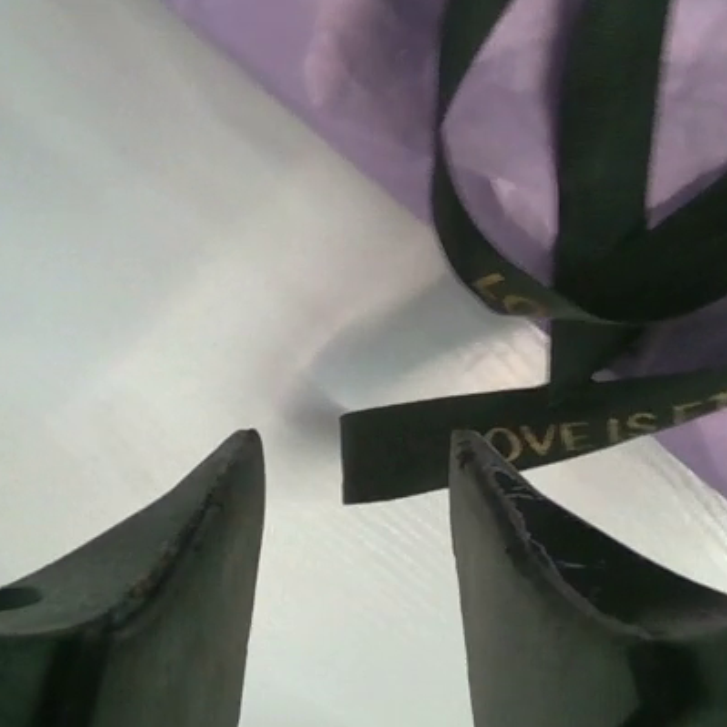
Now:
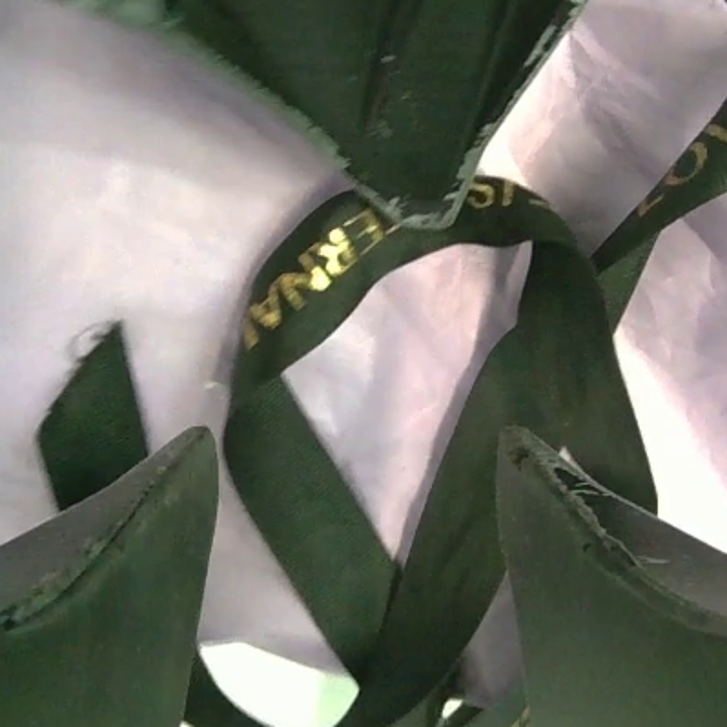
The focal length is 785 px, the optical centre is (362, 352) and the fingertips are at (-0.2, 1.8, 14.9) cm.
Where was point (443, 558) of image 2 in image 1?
[715, 229]
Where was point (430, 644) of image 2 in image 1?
[650, 295]
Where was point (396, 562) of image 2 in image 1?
[648, 214]
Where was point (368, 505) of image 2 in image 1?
[658, 147]
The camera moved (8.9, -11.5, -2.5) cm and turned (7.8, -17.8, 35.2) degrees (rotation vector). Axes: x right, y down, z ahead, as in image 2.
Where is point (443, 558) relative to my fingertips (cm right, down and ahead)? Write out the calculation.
Match in image 1: (715, 229)
Lens distortion: small
Corrected for the turn = (715, 229) rotated by (-7.8, 17.8, -35.2) degrees = (894, 30)
Disparity in y = 30 − 558 = -528 px
Pixels from centre = 30 − 352 = -322 px
Depth = (focal length × move down − pixels from centre × move ahead) ÷ disparity = (785 × (-11.5) − (-322) × (-2.5)) ÷ (-528) = (-9027.5 − 805) ÷ (-528) = -9832.5 ÷ (-528) = 18.6 cm
Right of the camera = (x − centre x) × depth ÷ focal length = (443 − 362) × 18.6 ÷ 785 = 1.9 cm
Down from the camera = (y − centre y) × depth ÷ focal length = (558 − 352) × 18.6 ÷ 785 = 4.9 cm
Offset = (right, down, depth) − fingertips = (1.9, 4.9, 18.6) − (-0.2, 1.8, 14.9) = (2.1, 3.1, 3.7) cm
If I closed now, would that point be between the fingertips? no
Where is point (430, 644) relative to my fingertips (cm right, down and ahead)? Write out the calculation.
Match in image 1: (650, 295)
Lens distortion: small
Corrected for the turn = (650, 295) rotated by (-7.8, 17.8, -35.2) degrees = (876, 136)
Disparity in y = 136 − 644 = -508 px
Pixels from centre = 136 − 352 = -216 px
Depth = (focal length × move down − pixels from centre × move ahead) ÷ disparity = (785 × (-11.5) − (-216) × (-2.5)) ÷ (-508) = (-9027.5 − 540) ÷ (-508) = -9567.5 ÷ (-508) = 18.8 cm
Right of the camera = (x − centre x) × depth ÷ focal length = (430 − 362) × 18.8 ÷ 785 = 1.6 cm
Down from the camera = (y − centre y) × depth ÷ focal length = (644 − 352) × 18.8 ÷ 785 = 7.0 cm
Offset = (right, down, depth) − fingertips = (1.6, 7.0, 18.8) − (-0.2, 1.8, 14.9) = (1.8, 5.2, 3.9) cm
If I closed now, would that point be between the fingertips? no
